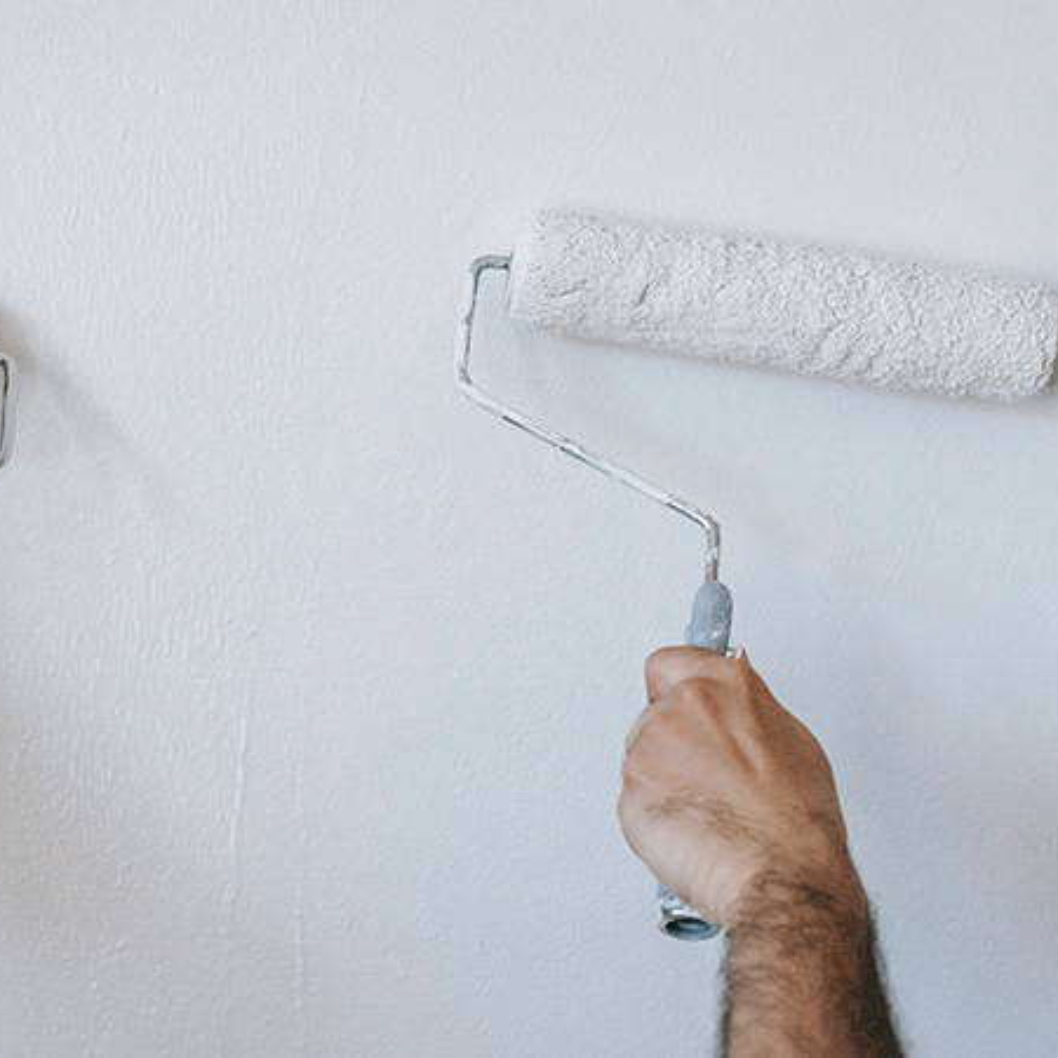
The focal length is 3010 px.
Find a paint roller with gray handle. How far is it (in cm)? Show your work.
Location: (760, 332)
Edges: (457, 353), (1056, 339)
Size in pixels = √((1056 − 457)² + (353 − 339)²) = 599 px
Physical size ≈ 24.9 cm
Depth = focal length × physical size / size in pixels = 3010 × 24.9 / 599 = 125.1 cm
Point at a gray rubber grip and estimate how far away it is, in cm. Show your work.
Location: (706, 638)
Edges: (682, 939), (715, 581)
Size in pixels = √((715 − 682)² + (939 − 581)²) = 360 px
Physical size ≈ 14.6 cm
Depth = focal length × physical size / size in pixels = 3010 × 14.6 / 360 = 122.1 cm
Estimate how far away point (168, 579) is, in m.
1.287
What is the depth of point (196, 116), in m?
1.266
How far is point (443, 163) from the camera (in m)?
1.278
